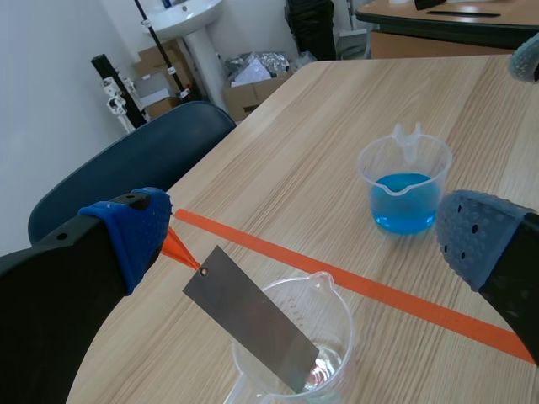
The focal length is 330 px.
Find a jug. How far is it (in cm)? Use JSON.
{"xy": [402, 167], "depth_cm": 40.5}
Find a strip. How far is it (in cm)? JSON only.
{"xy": [463, 324], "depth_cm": 29.4}
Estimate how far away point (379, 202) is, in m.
0.354
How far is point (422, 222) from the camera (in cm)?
36.3
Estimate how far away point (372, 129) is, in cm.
55.1
